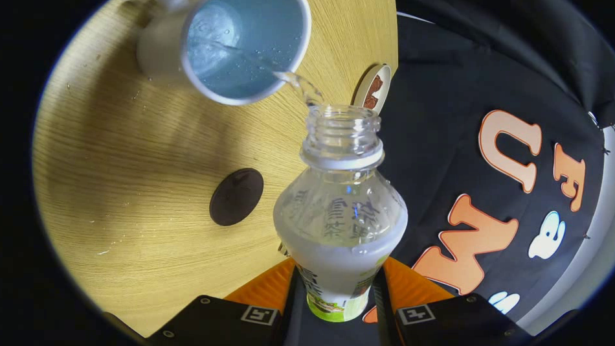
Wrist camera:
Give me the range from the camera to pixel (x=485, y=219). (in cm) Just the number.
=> 49.6
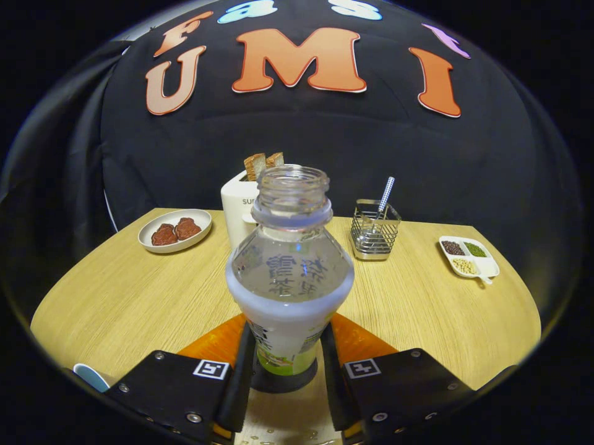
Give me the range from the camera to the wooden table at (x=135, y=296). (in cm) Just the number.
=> 23.1
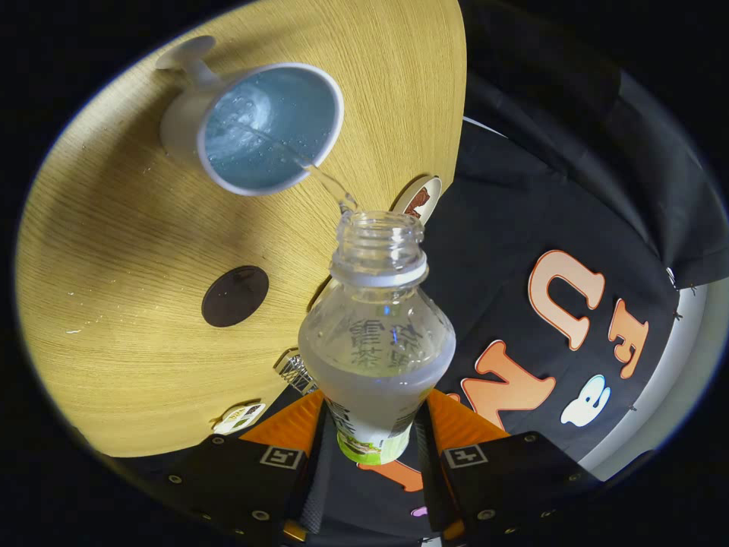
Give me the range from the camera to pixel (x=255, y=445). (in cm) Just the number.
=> 6.4
